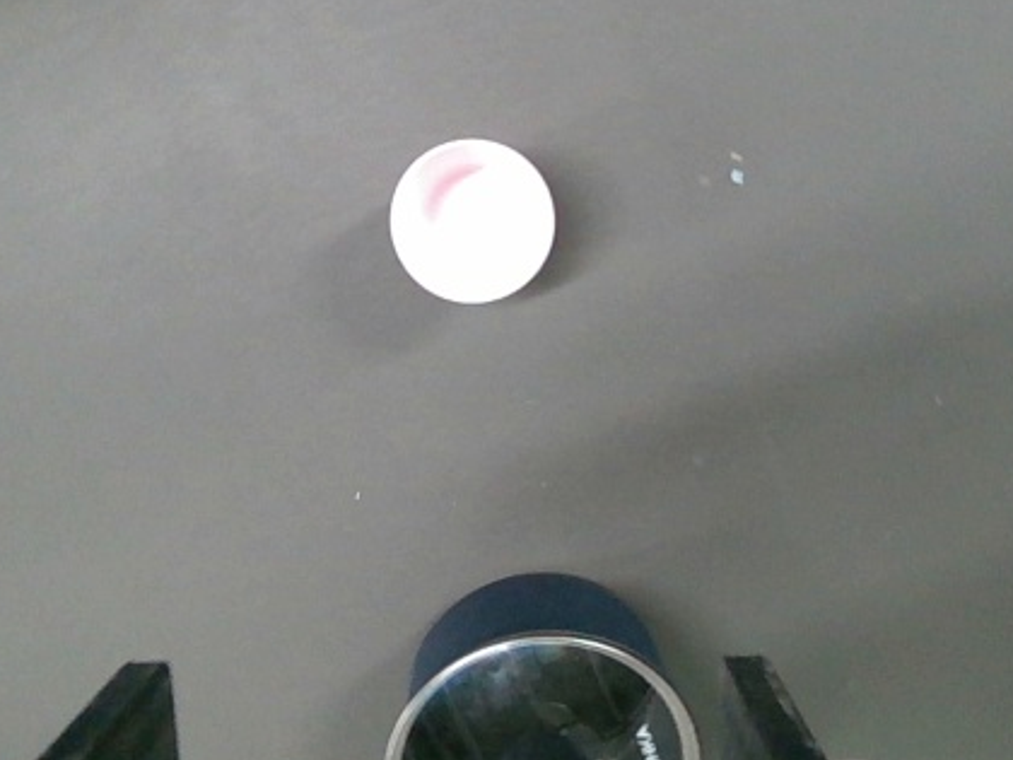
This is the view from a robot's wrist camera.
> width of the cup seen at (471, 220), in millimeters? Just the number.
81
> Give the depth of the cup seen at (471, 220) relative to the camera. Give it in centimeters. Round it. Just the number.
49
